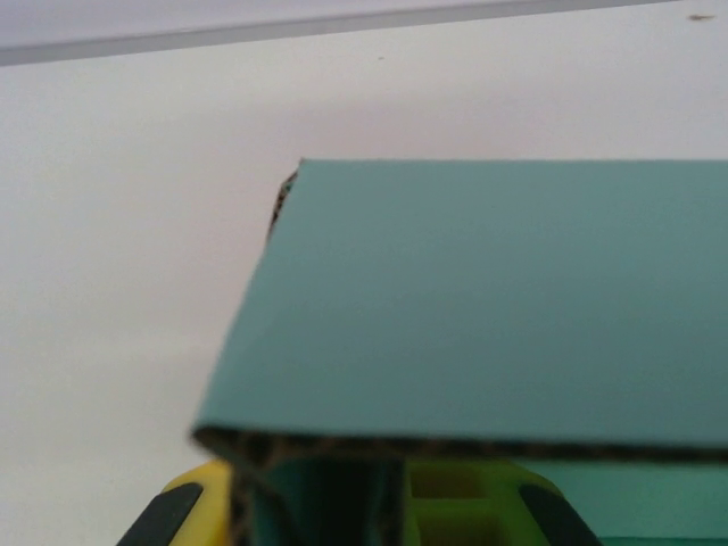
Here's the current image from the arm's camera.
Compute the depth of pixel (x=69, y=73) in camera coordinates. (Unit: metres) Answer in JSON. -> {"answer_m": 0.361}
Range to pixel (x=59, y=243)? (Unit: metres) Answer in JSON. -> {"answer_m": 0.303}
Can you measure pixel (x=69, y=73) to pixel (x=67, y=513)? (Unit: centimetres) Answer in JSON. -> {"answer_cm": 32.7}
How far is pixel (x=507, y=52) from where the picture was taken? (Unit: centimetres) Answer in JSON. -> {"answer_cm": 36.2}
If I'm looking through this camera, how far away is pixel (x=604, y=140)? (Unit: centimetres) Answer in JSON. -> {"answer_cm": 32.9}
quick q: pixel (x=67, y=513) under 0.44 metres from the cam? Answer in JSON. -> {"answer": true}
